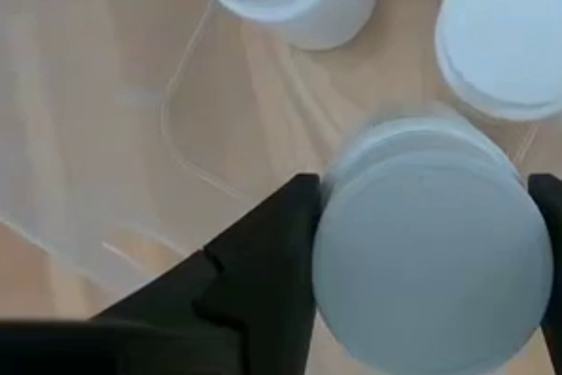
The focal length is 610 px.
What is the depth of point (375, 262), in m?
0.088
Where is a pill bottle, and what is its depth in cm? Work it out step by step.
Location: (432, 267)
Edges: (313, 249), (551, 249)
Span in the image = 551 - 313 = 238 px
True span ≈ 3.4 cm
Distance from the camera = focal length · true span / span in the image = 610 · 3.4 / 238 = 8.7 cm
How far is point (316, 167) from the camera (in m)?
0.204
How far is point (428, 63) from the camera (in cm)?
20.0
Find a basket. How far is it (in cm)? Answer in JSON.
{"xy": [21, 131], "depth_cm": 22.6}
